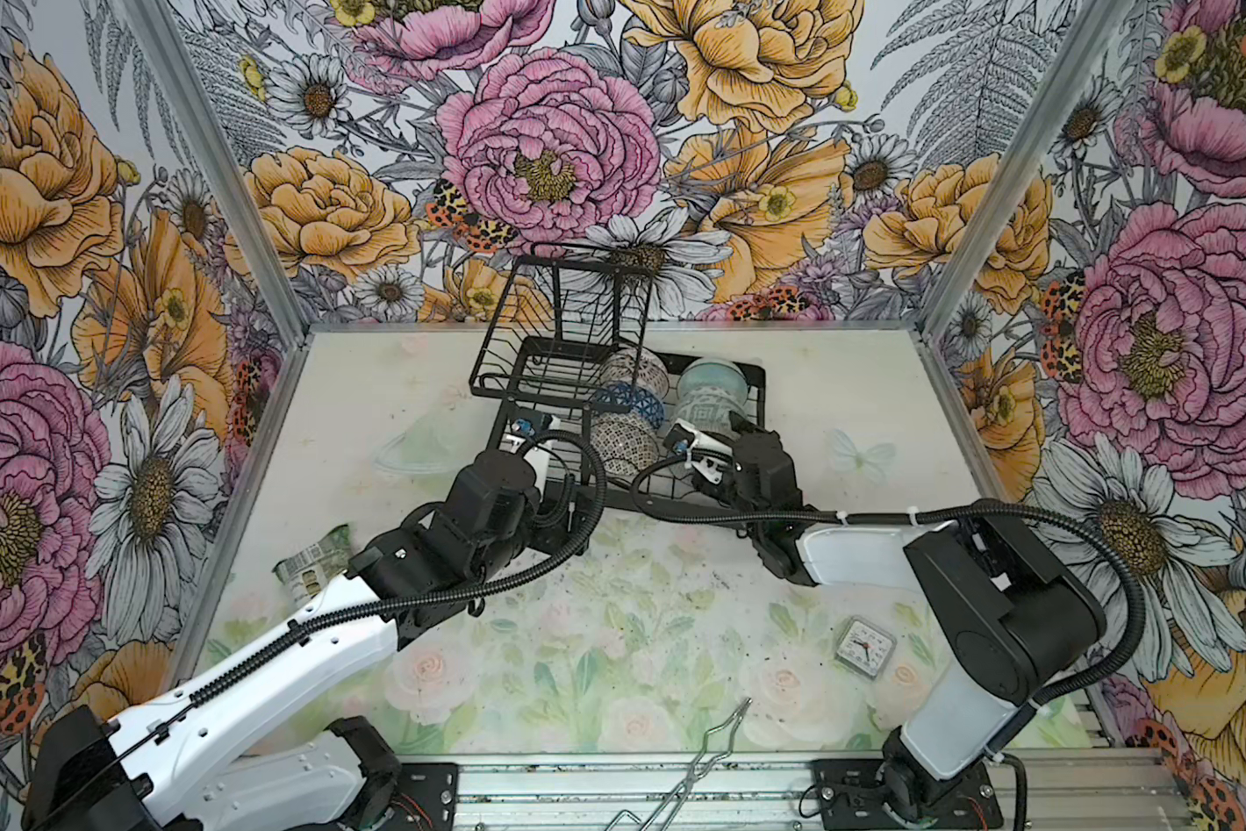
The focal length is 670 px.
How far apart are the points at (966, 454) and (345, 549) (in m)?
0.97
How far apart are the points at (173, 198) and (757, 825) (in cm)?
107.7
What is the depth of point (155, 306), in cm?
87.3
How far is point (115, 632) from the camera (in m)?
0.80
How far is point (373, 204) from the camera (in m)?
1.08
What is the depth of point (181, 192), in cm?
93.2
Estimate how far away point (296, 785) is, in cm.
56.9
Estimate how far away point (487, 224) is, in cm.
111.1
